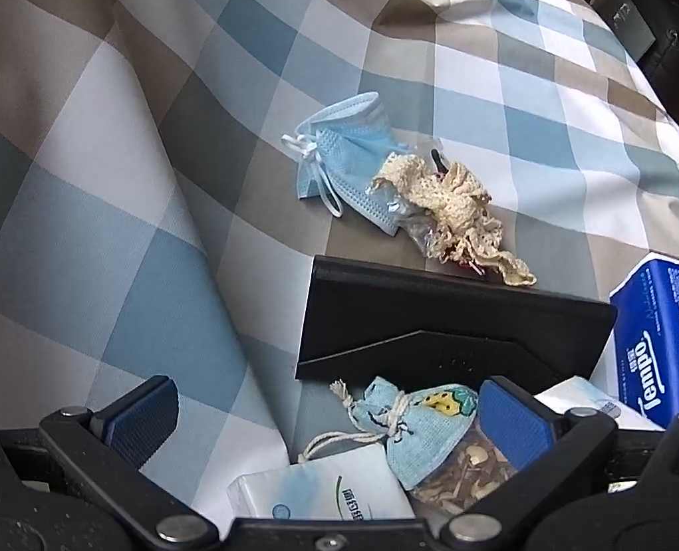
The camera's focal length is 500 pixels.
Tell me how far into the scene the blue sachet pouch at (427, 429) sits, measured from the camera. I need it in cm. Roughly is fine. approx. 20 cm
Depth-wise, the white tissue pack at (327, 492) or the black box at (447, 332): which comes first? the white tissue pack
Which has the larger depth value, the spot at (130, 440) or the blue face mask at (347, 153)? the blue face mask at (347, 153)
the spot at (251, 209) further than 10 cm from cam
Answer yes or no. yes
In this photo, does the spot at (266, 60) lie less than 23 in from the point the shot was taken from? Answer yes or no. yes
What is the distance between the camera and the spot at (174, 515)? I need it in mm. approx. 63 mm
